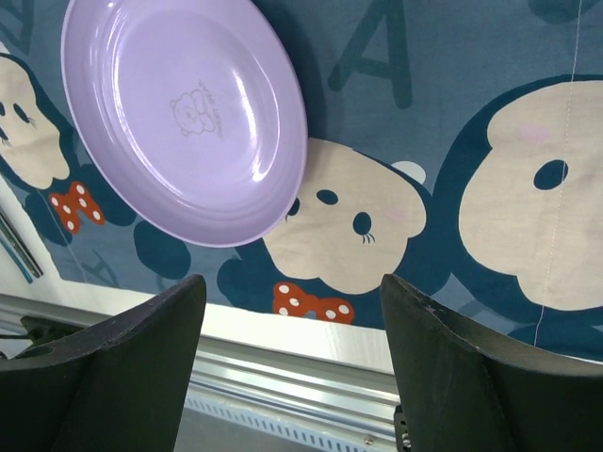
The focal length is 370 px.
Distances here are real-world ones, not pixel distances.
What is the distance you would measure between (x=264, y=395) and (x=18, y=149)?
1.250ft

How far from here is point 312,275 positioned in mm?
309

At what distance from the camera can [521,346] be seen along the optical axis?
0.258 feet

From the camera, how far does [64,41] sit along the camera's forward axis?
0.25 m

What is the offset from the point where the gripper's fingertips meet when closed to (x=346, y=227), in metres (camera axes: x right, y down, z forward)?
(0.037, -0.021, 0.123)

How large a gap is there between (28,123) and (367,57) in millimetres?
335

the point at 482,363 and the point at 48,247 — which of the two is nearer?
the point at 482,363

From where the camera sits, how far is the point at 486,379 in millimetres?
67

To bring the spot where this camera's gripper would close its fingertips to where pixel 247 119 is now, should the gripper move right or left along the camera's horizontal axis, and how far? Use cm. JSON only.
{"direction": "left", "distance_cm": 3.4}

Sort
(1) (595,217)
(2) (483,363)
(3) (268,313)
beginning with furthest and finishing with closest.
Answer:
(3) (268,313), (1) (595,217), (2) (483,363)

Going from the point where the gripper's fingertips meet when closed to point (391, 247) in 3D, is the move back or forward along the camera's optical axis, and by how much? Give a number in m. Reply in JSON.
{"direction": "forward", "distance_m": 0.117}

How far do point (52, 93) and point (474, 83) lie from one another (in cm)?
33.8

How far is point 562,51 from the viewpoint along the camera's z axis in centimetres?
17.3

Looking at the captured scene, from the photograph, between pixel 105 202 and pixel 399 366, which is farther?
pixel 105 202

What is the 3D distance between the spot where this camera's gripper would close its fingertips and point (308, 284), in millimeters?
170

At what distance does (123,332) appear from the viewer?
8.5 centimetres

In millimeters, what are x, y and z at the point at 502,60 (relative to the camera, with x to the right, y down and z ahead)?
(102, -85, 184)

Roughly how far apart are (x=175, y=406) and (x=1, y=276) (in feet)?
2.04

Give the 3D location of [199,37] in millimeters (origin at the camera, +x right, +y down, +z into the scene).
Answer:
(-66, -124, 237)

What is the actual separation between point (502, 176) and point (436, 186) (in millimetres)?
37

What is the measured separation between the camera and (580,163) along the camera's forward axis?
0.632 ft

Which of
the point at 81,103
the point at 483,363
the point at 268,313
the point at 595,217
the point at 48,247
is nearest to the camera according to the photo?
the point at 483,363

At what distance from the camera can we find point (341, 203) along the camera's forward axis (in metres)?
0.26

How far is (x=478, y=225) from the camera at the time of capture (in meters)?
0.23

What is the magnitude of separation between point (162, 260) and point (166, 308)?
0.30 meters

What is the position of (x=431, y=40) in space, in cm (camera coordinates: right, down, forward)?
(6.8, -9.9, 19.2)

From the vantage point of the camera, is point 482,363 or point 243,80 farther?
point 243,80
